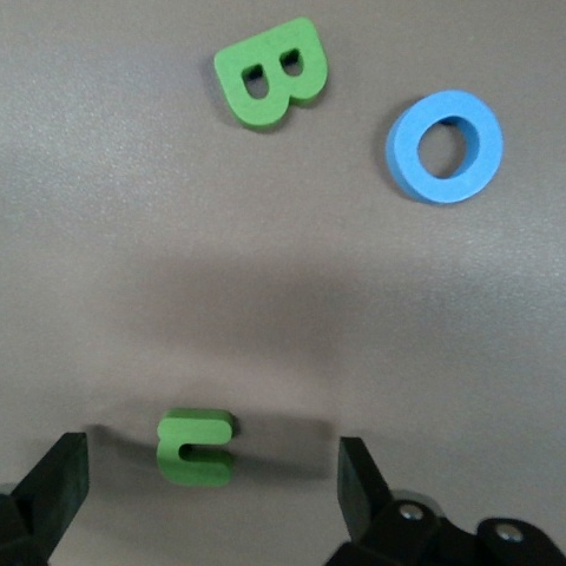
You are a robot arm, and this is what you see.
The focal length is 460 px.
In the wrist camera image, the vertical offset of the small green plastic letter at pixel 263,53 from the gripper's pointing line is 5.2 in up.
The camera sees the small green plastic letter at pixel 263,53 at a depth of 5.2 in.
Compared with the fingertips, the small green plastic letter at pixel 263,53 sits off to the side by 0.7 in to the right.
